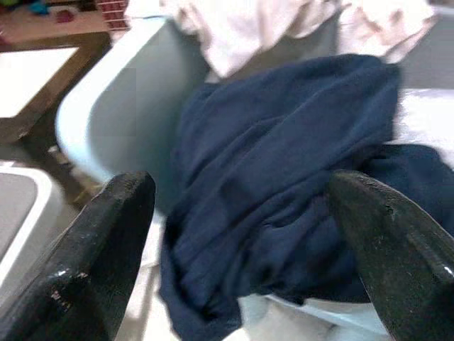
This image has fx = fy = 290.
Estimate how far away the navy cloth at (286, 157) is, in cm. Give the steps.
True size ≈ 15.5 cm
Opposite edges: (264, 73), (323, 298)
Size in pixels = √((323 − 264)² + (298 − 73)²) = 233 px
Distance from the camera = focal length × true size / size in pixels = 290 × 15.5 / 233 = 19.3 cm
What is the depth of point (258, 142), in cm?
18.3
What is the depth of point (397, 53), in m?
0.333
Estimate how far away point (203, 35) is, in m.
0.263
